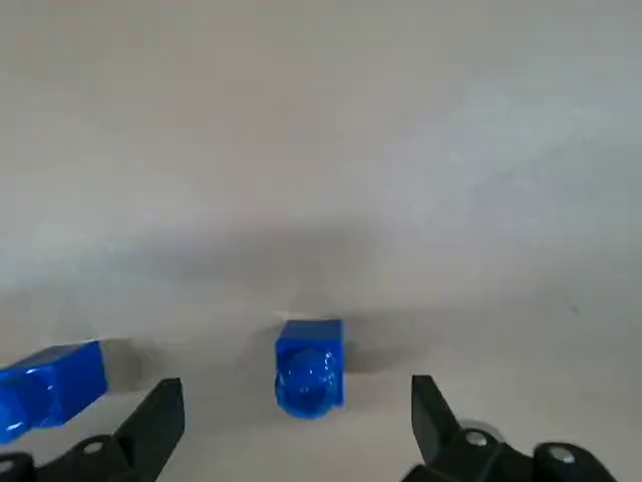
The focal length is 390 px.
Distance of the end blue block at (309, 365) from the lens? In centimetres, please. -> The end blue block at (309, 365) sits about 17.7 centimetres away.
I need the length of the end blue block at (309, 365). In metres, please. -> Approximately 0.051 metres.
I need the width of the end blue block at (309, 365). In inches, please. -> Close to 1.3 inches.
